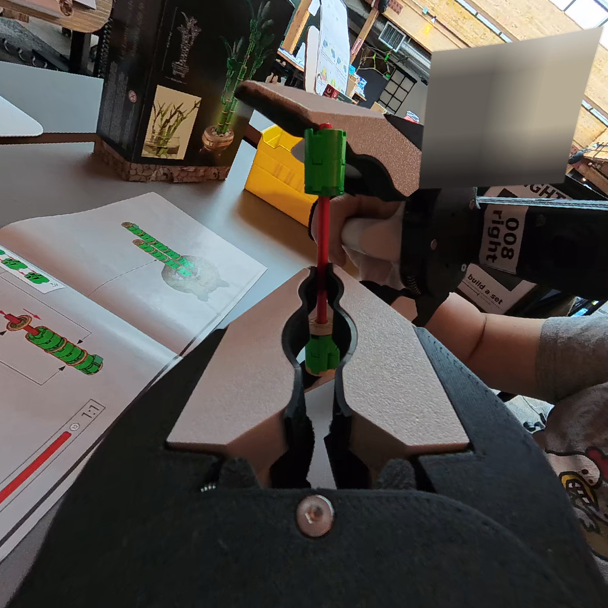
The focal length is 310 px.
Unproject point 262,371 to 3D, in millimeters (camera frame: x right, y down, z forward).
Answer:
(-10, 17, 83)

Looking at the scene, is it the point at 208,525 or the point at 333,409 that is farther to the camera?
the point at 333,409

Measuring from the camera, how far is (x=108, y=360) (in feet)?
0.747

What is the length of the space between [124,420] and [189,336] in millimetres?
221

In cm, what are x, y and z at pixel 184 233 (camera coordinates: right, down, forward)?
(-14.2, -8.7, 38.8)

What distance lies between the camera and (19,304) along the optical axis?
223mm

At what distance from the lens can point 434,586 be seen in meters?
0.043

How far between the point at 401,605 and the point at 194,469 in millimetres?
41

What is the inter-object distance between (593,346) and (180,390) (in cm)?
42.2

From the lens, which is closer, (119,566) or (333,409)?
(119,566)

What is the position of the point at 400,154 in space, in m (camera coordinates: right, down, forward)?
(0.047, -0.073, 0.146)

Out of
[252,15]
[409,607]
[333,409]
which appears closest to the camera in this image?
[409,607]

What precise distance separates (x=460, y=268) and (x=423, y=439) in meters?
0.163

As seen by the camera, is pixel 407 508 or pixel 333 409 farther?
pixel 333 409

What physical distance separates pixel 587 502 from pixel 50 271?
1.630 feet

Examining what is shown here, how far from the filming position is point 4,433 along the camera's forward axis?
0.182 m

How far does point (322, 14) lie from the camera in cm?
115.9

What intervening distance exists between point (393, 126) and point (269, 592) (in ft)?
0.529

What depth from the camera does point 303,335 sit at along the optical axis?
108mm

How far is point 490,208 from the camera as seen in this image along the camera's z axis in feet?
0.605

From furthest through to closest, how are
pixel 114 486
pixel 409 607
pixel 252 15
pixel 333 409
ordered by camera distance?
pixel 252 15 > pixel 333 409 > pixel 114 486 > pixel 409 607

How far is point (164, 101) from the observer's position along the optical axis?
36.4 centimetres

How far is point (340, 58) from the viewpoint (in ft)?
4.347
